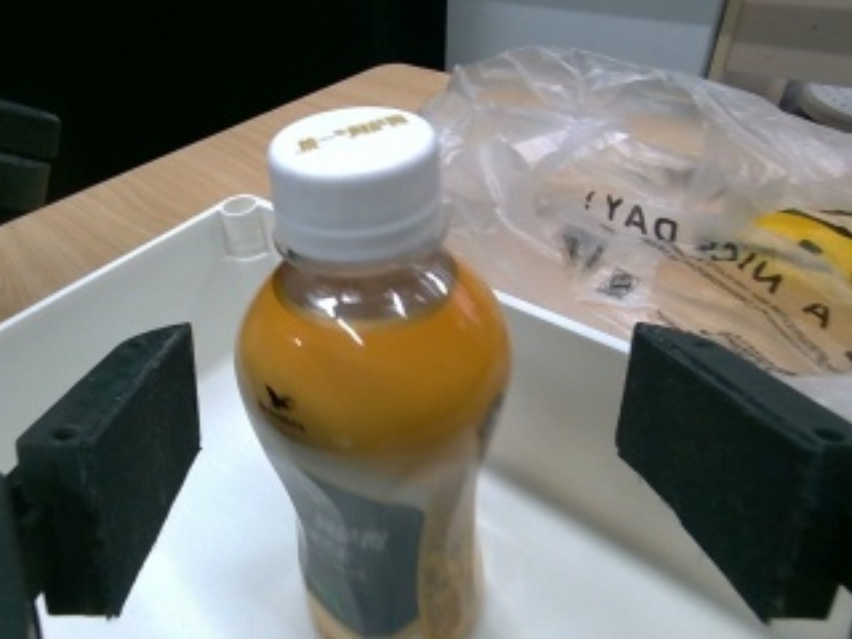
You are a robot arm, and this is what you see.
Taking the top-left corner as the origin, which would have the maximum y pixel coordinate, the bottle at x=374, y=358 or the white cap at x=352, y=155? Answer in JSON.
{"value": "the bottle"}
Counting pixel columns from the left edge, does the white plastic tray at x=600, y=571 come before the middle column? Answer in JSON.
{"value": "no"}
